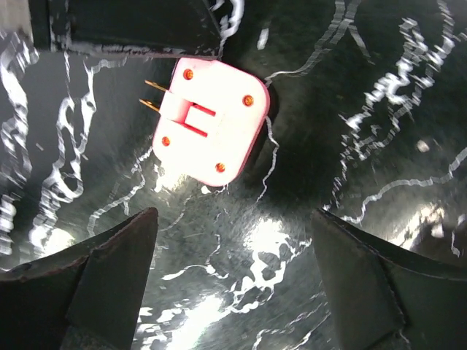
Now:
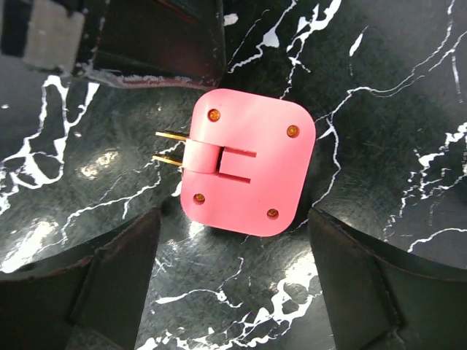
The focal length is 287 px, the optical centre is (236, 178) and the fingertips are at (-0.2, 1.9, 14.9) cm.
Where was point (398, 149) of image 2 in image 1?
[324, 118]
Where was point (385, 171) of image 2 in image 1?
[319, 139]
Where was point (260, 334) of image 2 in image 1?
[249, 300]
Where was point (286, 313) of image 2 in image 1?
[266, 279]
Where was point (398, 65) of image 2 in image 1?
[302, 46]
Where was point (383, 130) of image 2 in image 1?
[305, 104]
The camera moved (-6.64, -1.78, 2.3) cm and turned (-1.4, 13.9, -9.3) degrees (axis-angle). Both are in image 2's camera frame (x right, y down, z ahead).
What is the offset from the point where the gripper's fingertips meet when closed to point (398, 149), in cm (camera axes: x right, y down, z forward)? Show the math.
Same point in image 1: (324, 118)
Lens distortion: small
With the camera's turn undone = (324, 118) rotated by (1.4, -13.9, 9.3) degrees = (261, 123)
Shift in x = 261 − 398 = -137 px
Pixels from centre = 261 − 236 = 25 px
Depth = (focal length × move right − pixels from centre × move ahead) / shift = (287 × (-6.64) − 25 × 2.3) / (-137) = (-1905.68 − 57.5) / (-137) = -1963.18 / (-137) = 14.3 cm
Right of the camera = (x − centre x) × depth / focal length = (398 − 236) × 14.3 / 287 = 8.1 cm
Down from the camera = (y − centre y) × depth / focal length = (149 − 178) × 14.3 / 287 = -1.4 cm
Offset = (right, down, depth) − fingertips = (8.1, -1.4, 14.3) − (-0.2, 1.9, 14.9) = (8.3, -3.3, -0.6) cm
If I closed now, would that point be between the fingertips? no
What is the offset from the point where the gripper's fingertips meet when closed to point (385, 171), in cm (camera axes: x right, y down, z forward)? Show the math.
Same point in image 1: (319, 139)
Lens distortion: small
With the camera's turn undone = (319, 139) rotated by (1.4, -13.9, 9.3) degrees = (253, 141)
Shift in x = 253 − 385 = -132 px
Pixels from centre = 253 − 236 = 17 px
Depth = (focal length × move right − pixels from centre × move ahead) / shift = (287 × (-6.64) − 17 × 2.3) / (-132) = (-1905.68 − 39.1) / (-132) = -1944.78 / (-132) = 14.7 cm
Right of the camera = (x − centre x) × depth / focal length = (385 − 236) × 14.7 / 287 = 7.6 cm
Down from the camera = (y − centre y) × depth / focal length = (171 − 178) × 14.7 / 287 = -0.4 cm
Offset = (right, down, depth) − fingertips = (7.6, -0.4, 14.7) − (-0.2, 1.9, 14.9) = (7.8, -2.3, -0.2) cm
If I closed now, would that point be between the fingertips? no
